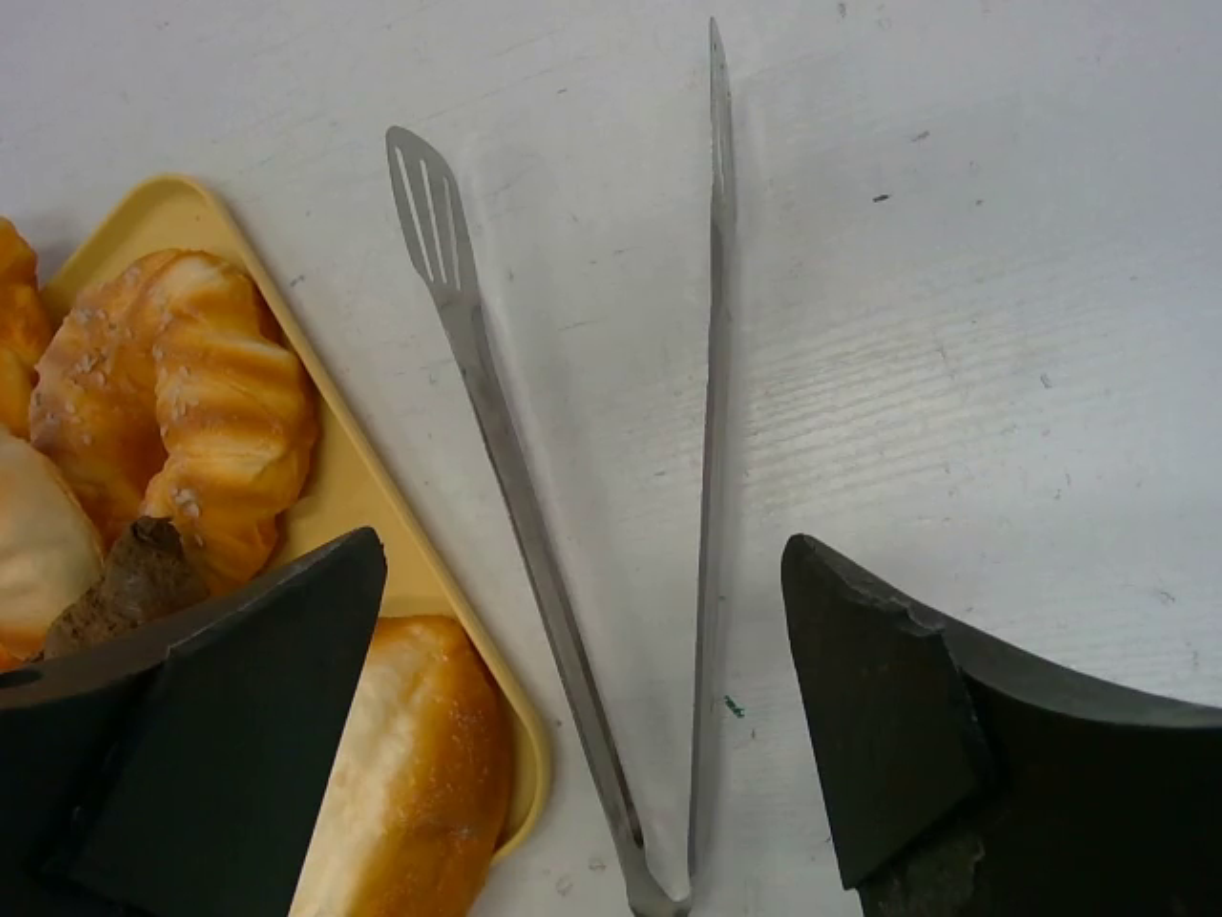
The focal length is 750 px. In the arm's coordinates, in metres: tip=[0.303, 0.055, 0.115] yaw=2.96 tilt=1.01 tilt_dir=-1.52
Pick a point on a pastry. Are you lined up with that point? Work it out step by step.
Pastry: pixel (409, 826)
Where the gripper would land if it went straight down: (698, 544)
Gap right in the picture ≈ -0.072 m
Gap up in the picture ≈ -0.081 m
Picture right, in the arm's axes = (cos(yaw), sin(yaw)) = (cos(2.96), sin(2.96)) = (-0.984, 0.181)
Picture up, in the arm's axes = (-sin(yaw), cos(yaw)) = (-0.181, -0.984)
Move = gap right × picture right + gap up × picture up = -0.072 × (-0.984, 0.181) + (-0.081) × (-0.181, -0.984) = (0.086, 0.067) m
New position = tip + move = (0.303, 0.055) + (0.086, 0.067) = (0.389, 0.122) m
Length of the move = √(0.086² + 0.067²) = 0.109 m
Lined up (within 0.02 m)? 0.109 ≥ 0.02, so no
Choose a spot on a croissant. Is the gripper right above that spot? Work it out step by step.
Croissant: pixel (172, 409)
Where the gripper would land if it went straight down: (698, 544)
Gap right in the picture ≈ -0.177 m
Gap up in the picture ≈ 0.046 m
Picture right, in the arm's axes = (cos(yaw), sin(yaw)) = (cos(2.96), sin(2.96)) = (-0.984, 0.181)
Picture up, in the arm's axes = (-sin(yaw), cos(yaw)) = (-0.181, -0.984)
Move = gap right × picture right + gap up × picture up = -0.177 × (-0.984, 0.181) + 0.046 × (-0.181, -0.984) = (0.166, -0.077) m
New position = tip + move = (0.303, 0.055) + (0.166, -0.077) = (0.469, -0.022) m
Length of the move = √(0.166² + (-0.077)²) = 0.183 m
Lined up (within 0.02 m)? 0.183 ≥ 0.02, so no
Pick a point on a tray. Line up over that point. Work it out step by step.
Tray: pixel (167, 211)
Where the gripper would land if it went straight down: (698, 544)
Gap right in the picture ≈ -0.230 m
Gap up in the picture ≈ 0.141 m
Picture right, in the arm's axes = (cos(yaw), sin(yaw)) = (cos(2.96), sin(2.96)) = (-0.984, 0.181)
Picture up, in the arm's axes = (-sin(yaw), cos(yaw)) = (-0.181, -0.984)
Move = gap right × picture right + gap up × picture up = -0.230 × (-0.984, 0.181) + 0.141 × (-0.181, -0.984) = (0.201, -0.180) m
New position = tip + move = (0.303, 0.055) + (0.201, -0.180) = (0.504, -0.125) m
Length of the move = √(0.201² + (-0.180)²) = 0.270 m
Lined up before the move (within 0.02 m)? 0.270 ≥ 0.02, so no
